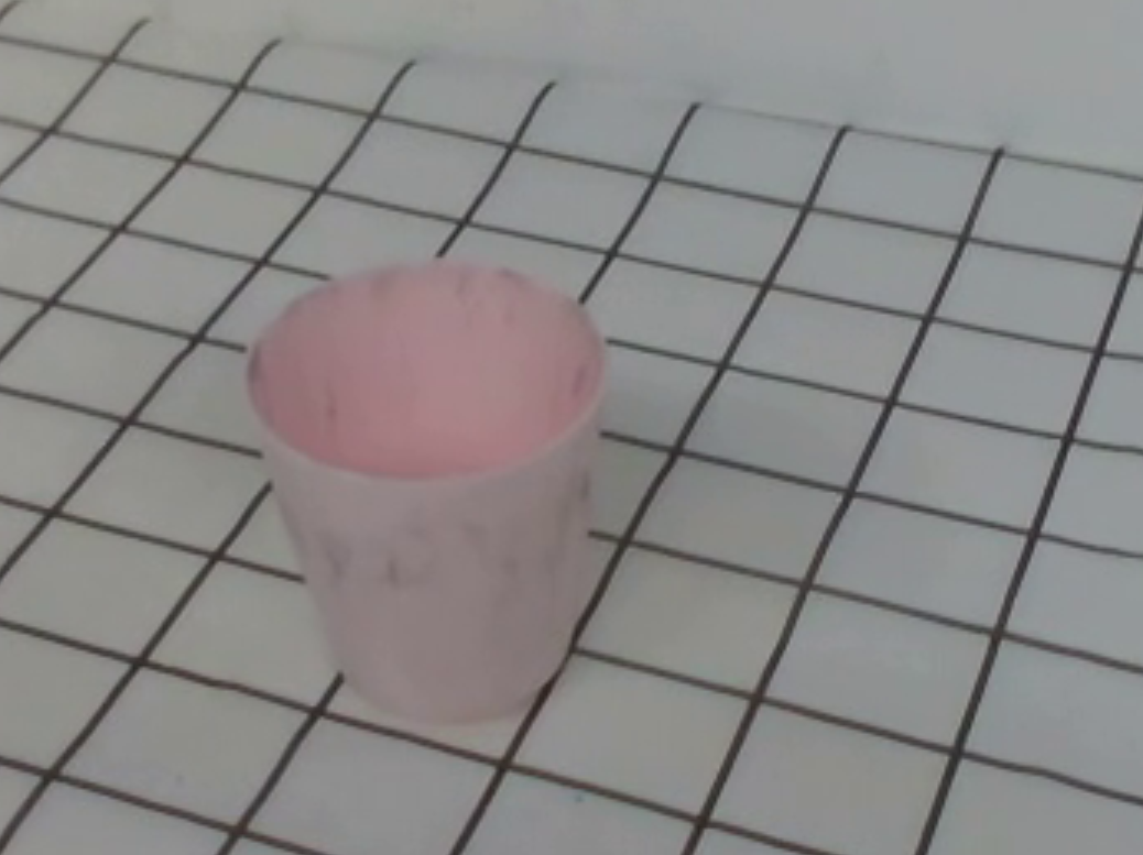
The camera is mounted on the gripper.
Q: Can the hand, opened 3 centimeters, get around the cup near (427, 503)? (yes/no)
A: No.
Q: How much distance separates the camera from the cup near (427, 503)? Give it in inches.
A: 16.4 inches, roughly.
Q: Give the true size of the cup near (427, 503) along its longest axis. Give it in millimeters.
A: I'd put the cup near (427, 503) at 109 millimeters.
